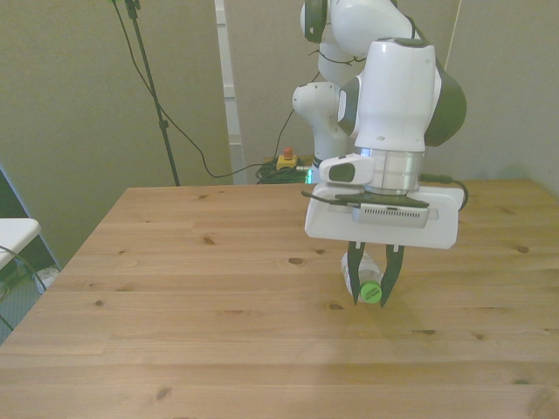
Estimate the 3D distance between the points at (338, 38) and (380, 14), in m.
0.082
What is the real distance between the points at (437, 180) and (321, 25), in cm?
49.1
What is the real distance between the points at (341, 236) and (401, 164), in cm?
12.2
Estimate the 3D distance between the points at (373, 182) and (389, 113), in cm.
8.0
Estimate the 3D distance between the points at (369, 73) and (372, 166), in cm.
10.9
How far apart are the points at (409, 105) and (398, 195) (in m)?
0.109
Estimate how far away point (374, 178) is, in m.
0.413
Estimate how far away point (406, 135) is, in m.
0.397
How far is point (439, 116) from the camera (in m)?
0.469
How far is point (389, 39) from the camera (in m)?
0.393
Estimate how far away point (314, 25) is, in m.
0.747
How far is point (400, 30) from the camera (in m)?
0.565
